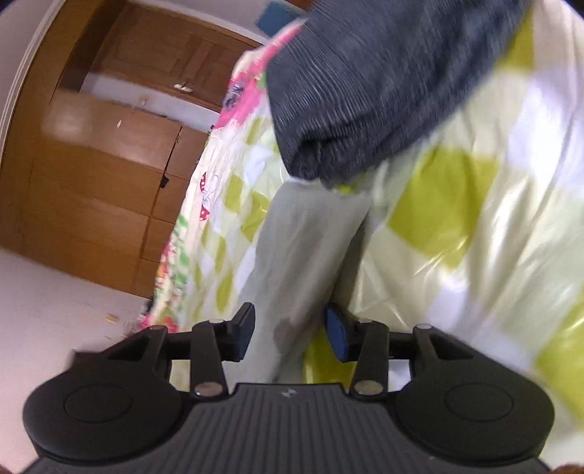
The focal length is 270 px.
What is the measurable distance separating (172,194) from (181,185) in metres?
0.115

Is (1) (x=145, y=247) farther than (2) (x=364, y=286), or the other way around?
(1) (x=145, y=247)

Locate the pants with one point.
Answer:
(310, 237)

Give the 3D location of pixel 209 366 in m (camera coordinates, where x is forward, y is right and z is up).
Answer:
(0.064, -0.021, -0.031)

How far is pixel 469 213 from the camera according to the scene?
0.095m

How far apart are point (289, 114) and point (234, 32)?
3.005 metres

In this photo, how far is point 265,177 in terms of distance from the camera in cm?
31.4

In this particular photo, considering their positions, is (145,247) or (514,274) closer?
(514,274)

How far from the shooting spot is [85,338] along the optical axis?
5.196 feet

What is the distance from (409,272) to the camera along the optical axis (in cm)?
11.6

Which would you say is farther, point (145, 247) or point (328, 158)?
point (145, 247)

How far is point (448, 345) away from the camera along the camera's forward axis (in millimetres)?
75

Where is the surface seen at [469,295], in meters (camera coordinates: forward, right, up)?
(0.083, 0.066, -0.018)

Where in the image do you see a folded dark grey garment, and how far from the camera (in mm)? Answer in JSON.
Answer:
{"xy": [365, 73], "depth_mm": 133}

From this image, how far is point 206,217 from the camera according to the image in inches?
24.63

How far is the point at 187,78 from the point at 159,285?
7.273 ft

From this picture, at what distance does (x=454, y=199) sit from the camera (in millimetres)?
105

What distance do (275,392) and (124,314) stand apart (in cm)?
257.3

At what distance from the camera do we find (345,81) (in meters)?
0.146
